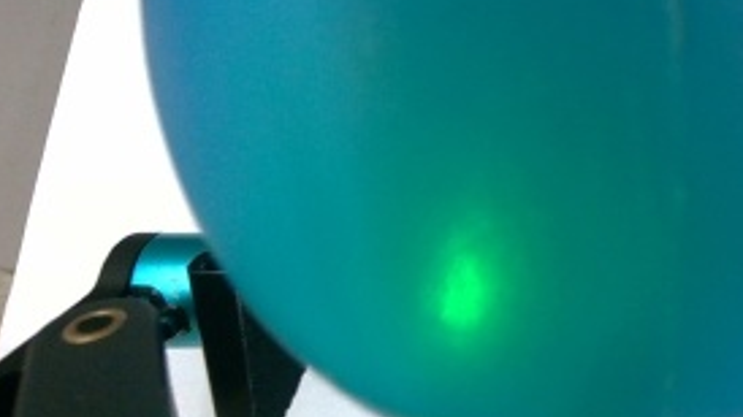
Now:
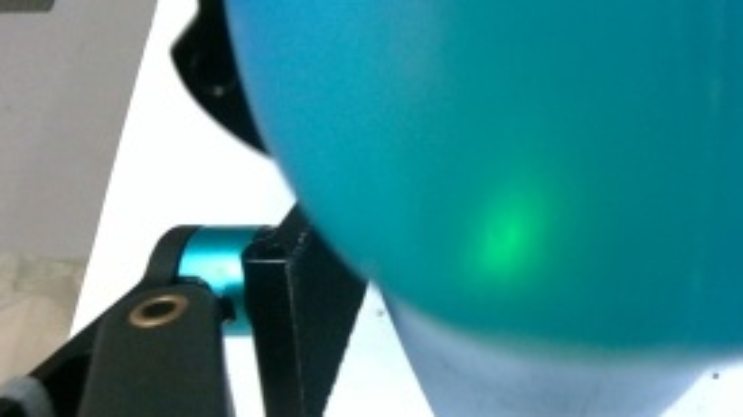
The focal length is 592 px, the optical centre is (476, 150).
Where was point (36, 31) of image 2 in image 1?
[3, 4]
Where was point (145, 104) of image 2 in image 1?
[79, 88]
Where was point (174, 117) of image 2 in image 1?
[117, 104]
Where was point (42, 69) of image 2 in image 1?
[12, 44]
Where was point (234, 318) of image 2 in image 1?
on the gripper
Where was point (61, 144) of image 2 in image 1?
[38, 125]
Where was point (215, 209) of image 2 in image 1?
[171, 223]
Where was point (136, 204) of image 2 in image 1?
[70, 219]
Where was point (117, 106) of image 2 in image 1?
hidden
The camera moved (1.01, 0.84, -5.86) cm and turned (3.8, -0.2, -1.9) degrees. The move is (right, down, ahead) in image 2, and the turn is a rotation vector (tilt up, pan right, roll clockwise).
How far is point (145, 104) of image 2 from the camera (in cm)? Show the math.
Same point in image 1: (79, 88)
Lens distortion: small
With the camera's turn undone = (79, 88) rotated by (-3.8, 0.2, 1.9) degrees = (86, 115)
Disparity in x = 86 − 145 = -59 px
Pixels from centre = 86 − 476 = -390 px
Depth = (focal length × move right − pixels from centre × move ahead) / disparity = (592 × 1.01 − (-390) × (-5.86)) / (-59) = (597.92 − 2285.4) / (-59) = -1687.48 / (-59) = 28.6 cm
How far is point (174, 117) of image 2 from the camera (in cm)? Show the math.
Same point in image 1: (117, 104)
Lens distortion: small
With the camera's turn undone = (117, 104) rotated by (-3.8, 0.2, 1.9) degrees = (122, 132)
Disparity in x = 122 − 174 = -52 px
Pixels from centre = 122 − 476 = -354 px
Depth = (focal length × move right − pixels from centre × move ahead) / disparity = (592 × 1.01 − (-354) × (-5.86)) / (-52) = (597.92 − 2074.44) / (-52) = -1476.52 / (-52) = 28.4 cm
